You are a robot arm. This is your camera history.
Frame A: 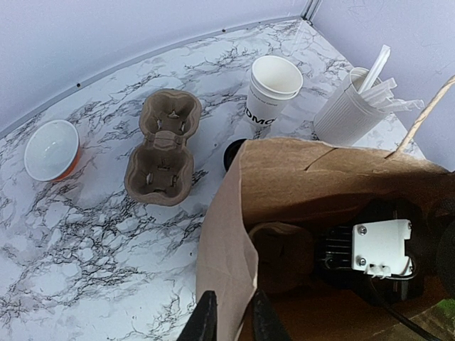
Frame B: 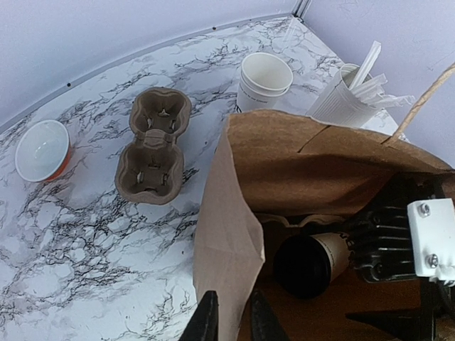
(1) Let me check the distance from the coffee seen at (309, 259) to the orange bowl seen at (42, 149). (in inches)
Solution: 18.9 inches
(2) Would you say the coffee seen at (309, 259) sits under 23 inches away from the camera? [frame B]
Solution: Yes
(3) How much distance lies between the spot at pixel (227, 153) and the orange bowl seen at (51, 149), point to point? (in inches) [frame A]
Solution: 13.2 inches
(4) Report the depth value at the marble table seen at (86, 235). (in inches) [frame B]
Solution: 13.5 inches
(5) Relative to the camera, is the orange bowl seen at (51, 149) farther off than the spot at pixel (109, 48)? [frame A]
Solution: No
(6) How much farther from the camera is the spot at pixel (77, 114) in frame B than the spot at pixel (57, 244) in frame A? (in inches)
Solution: 3.2 inches
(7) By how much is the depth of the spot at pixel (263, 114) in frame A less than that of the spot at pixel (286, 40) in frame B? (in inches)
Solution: 6.9 inches
